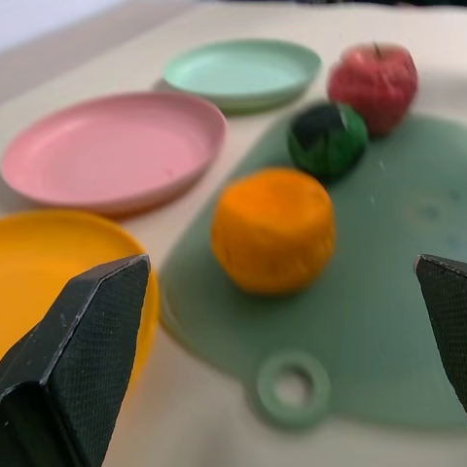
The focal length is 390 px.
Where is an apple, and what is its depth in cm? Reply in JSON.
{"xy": [375, 78], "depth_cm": 30.7}
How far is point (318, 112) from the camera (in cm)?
27.6
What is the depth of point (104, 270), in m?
0.081
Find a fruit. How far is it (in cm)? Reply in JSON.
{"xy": [272, 224], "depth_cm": 18.7}
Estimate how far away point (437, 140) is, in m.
0.341
